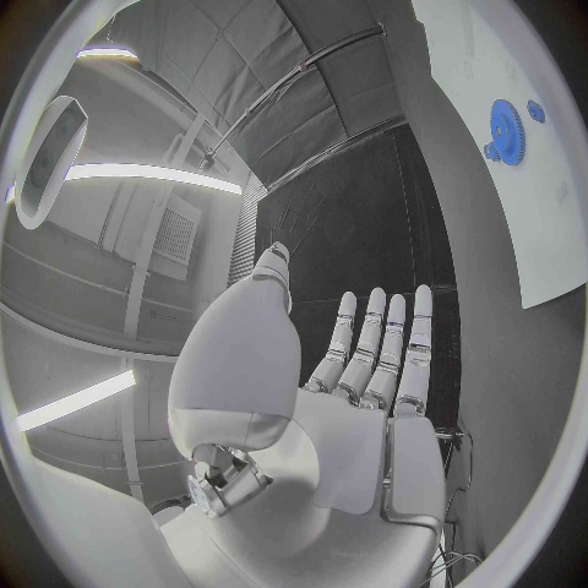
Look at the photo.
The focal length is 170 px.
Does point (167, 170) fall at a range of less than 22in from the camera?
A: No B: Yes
A
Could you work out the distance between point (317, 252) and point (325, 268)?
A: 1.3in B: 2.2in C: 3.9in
C
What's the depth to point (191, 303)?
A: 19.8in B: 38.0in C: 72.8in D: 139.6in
C
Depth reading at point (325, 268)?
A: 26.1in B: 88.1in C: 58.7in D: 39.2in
D
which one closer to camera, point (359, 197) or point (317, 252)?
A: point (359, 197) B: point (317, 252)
A
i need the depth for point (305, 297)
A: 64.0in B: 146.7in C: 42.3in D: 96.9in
C
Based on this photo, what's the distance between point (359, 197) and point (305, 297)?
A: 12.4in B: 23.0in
B
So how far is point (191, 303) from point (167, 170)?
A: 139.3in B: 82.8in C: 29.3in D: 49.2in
D
